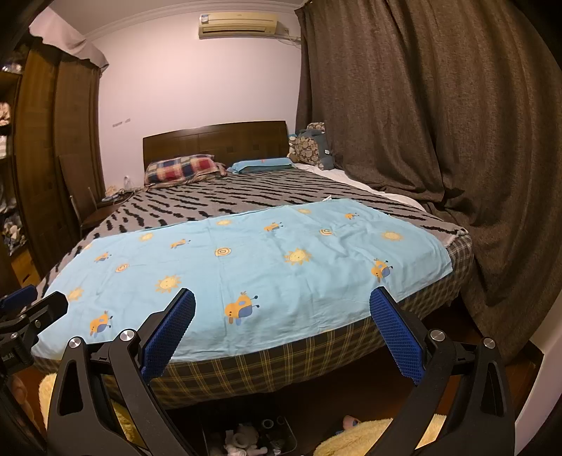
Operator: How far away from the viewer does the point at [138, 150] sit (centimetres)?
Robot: roughly 171.6 cm
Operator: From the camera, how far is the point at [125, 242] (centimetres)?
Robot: roughly 61.6 cm
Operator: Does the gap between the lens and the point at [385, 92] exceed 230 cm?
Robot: no
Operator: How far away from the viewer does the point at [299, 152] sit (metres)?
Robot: roughly 2.026 m
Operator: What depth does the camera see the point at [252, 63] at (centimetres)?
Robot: roughly 178.3 cm
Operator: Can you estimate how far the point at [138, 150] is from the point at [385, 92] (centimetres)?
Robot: roughly 217.9 cm
